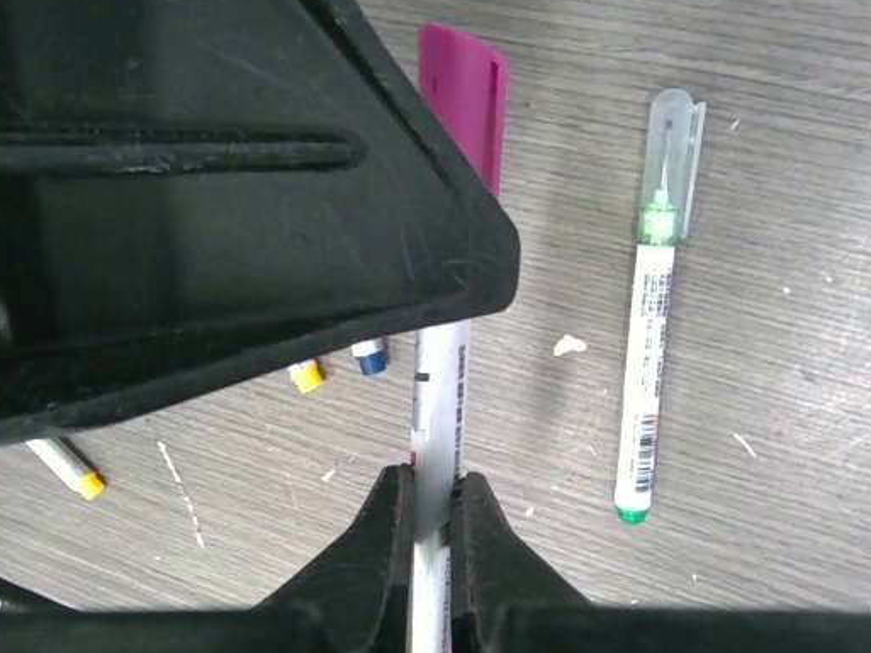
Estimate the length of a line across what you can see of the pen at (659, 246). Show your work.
Actual size ≈ 13.4 cm
Edges: (622, 520), (681, 89)
Apparent size = √((681 − 622)² + (520 − 89)²) = 435 px
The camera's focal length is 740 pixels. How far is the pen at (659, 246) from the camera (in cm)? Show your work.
Depth = focal length × actual size ÷ apparent size = 740 × 13.4 ÷ 435 = 22.8 cm
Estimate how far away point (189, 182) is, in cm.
7.7
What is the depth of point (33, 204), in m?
0.068
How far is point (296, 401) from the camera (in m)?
0.280
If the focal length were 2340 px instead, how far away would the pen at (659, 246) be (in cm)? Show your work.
Depth = focal length × actual size ÷ apparent size = 2340 × 13.4 ÷ 435 = 72.1 cm
